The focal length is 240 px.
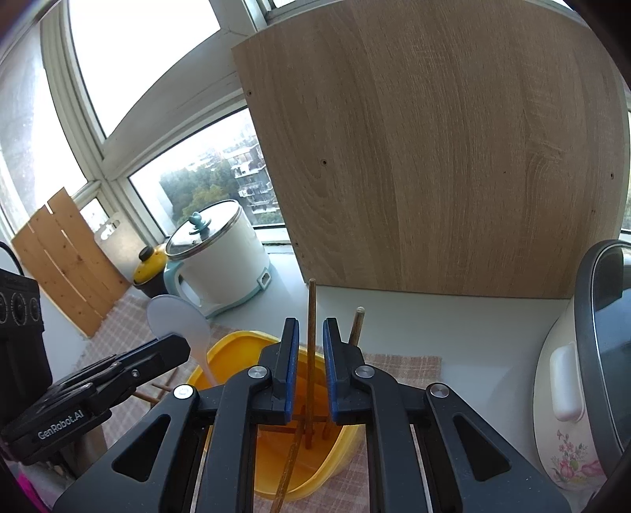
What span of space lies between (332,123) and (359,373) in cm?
26.9

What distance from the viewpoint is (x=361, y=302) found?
37.2 centimetres

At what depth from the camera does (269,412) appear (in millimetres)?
65

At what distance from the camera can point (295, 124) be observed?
0.893 feet

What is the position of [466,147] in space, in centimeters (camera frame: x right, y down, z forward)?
(16.9, -12.5, 20.2)

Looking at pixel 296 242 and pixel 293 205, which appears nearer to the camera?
pixel 293 205

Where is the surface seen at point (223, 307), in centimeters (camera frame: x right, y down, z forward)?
(-16.5, 8.4, 43.3)

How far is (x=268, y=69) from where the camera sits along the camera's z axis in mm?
234

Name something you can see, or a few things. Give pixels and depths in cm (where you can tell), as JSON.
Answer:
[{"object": "yellow tub", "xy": [233, 347], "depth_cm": 21.3}, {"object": "wooden chopstick", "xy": [312, 355]}, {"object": "white electric pot", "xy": [221, 261], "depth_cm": 38.5}, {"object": "rice cooker", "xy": [592, 355]}, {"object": "translucent white spoon", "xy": [178, 320]}]

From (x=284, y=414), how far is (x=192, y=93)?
46.7cm

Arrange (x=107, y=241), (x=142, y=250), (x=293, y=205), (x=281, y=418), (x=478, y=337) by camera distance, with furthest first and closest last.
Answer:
(x=107, y=241) → (x=142, y=250) → (x=293, y=205) → (x=478, y=337) → (x=281, y=418)

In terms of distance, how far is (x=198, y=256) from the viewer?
0.363m

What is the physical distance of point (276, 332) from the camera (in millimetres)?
379

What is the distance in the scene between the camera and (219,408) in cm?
6.0

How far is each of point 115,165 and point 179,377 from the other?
0.650m

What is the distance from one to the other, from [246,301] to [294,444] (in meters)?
0.287

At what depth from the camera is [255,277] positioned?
0.441 m

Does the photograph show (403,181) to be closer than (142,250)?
Yes
